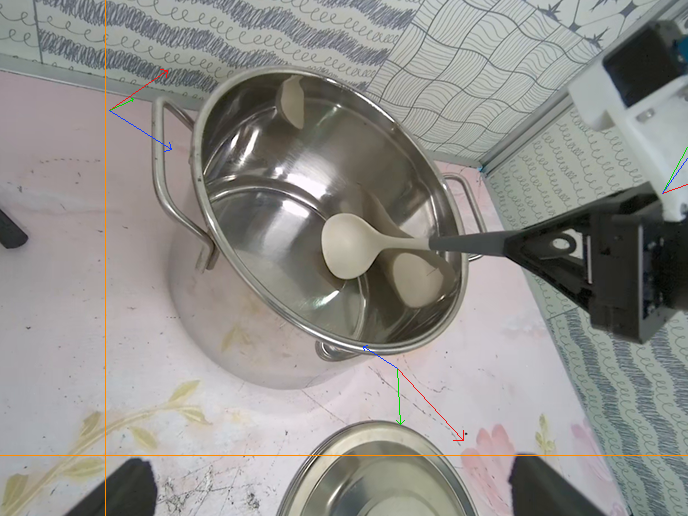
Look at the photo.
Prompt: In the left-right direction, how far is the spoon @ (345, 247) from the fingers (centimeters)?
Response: right 1.7 cm

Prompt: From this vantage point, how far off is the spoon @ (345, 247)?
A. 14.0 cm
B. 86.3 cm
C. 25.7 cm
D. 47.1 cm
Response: D

